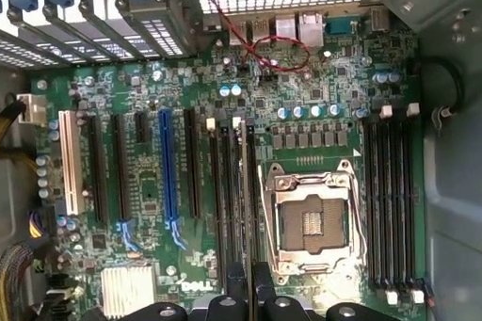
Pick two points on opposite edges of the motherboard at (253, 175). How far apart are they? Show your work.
True size ≈ 31.6 cm
Endpoints: (37, 182), (421, 171)
Size in pixels = √((421 - 37)² + (182 - 171)²) = 384 px
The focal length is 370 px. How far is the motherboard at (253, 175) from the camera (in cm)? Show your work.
Depth = focal length × true size / size in pixels = 370 × 31.6 / 384 = 30.4 cm
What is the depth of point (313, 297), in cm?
31.0
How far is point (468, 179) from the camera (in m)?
0.247
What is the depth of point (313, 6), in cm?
25.9
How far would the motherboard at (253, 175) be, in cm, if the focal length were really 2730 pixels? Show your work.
Depth = focal length × true size / size in pixels = 2730 × 31.6 / 384 = 224.7 cm
